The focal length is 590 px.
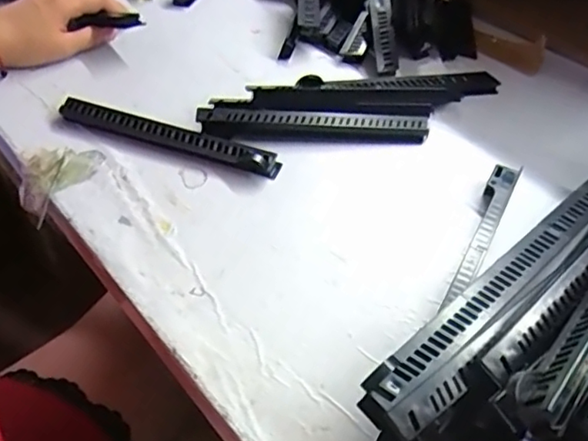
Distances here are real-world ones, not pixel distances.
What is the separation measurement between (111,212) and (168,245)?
0.055 meters

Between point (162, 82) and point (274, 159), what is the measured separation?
0.561 feet

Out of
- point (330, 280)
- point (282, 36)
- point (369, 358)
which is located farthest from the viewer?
point (282, 36)

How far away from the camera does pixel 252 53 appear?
0.602 meters

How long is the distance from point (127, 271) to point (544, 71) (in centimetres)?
47.2

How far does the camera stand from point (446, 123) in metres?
0.531

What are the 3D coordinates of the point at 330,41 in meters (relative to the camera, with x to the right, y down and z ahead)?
(0.038, -0.185, 0.605)

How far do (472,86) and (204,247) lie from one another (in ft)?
1.024

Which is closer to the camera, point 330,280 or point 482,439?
point 482,439

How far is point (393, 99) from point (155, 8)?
0.301 metres

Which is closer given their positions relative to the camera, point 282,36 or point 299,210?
point 299,210

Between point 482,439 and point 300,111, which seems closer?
point 482,439

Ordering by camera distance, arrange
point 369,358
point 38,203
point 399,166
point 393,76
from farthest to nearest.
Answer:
1. point 393,76
2. point 399,166
3. point 38,203
4. point 369,358

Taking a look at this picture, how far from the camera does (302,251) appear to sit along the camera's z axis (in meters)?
0.420

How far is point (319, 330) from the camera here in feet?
1.230

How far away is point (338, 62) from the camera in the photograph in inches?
23.35

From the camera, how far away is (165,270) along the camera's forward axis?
15.76 inches

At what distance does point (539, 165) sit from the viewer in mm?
489

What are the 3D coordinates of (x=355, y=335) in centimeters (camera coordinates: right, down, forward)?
(3.9, 7.3, 37.0)

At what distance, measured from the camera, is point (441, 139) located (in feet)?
1.689

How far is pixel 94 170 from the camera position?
18.28 inches

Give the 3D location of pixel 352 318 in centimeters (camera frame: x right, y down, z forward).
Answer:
(3.8, 6.4, 38.0)

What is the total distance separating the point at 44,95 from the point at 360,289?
340mm
